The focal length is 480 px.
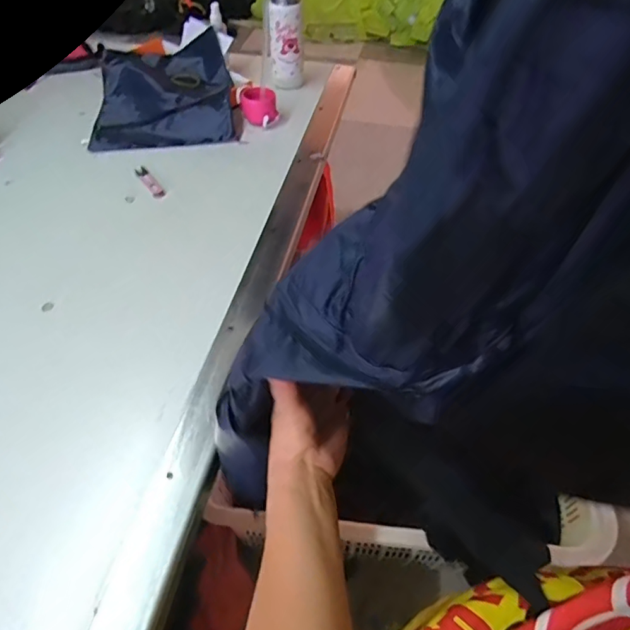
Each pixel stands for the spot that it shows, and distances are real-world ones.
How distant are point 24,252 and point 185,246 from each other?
9.36 inches

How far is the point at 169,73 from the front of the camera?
40.68 inches

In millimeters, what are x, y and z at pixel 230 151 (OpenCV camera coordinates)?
(-153, -294, 868)

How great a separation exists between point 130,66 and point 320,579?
107.4cm

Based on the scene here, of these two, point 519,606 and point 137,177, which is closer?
point 519,606

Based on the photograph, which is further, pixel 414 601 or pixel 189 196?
pixel 414 601

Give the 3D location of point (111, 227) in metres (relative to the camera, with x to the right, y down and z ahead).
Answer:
(-0.323, -0.139, 0.765)

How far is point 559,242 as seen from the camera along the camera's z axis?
230mm

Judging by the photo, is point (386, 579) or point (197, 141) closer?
point (197, 141)

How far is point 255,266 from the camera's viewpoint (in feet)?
2.32

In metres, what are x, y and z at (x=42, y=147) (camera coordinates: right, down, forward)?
(-0.506, -0.312, 0.896)

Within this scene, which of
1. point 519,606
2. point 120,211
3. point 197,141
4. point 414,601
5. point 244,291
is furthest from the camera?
point 414,601

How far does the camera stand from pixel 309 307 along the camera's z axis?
1.153 feet

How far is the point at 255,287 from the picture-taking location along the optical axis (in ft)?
2.24

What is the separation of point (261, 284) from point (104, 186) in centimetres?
35.9

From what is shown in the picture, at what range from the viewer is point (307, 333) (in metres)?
0.36

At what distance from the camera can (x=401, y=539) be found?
2.831 feet

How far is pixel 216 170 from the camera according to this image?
2.737 feet

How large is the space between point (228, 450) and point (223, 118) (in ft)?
2.23

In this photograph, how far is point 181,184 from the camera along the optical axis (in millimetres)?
824

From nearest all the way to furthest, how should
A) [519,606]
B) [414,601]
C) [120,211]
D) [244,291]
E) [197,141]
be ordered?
[519,606]
[244,291]
[120,211]
[197,141]
[414,601]

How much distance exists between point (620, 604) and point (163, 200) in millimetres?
772

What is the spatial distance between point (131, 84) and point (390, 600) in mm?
1301
